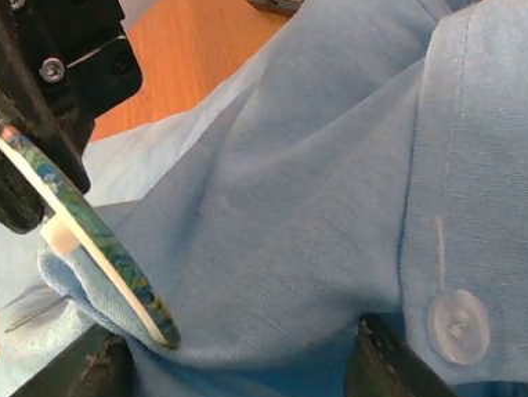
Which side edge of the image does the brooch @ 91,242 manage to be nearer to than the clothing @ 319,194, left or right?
Left.
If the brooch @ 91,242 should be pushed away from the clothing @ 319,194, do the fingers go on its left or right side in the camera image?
Right.
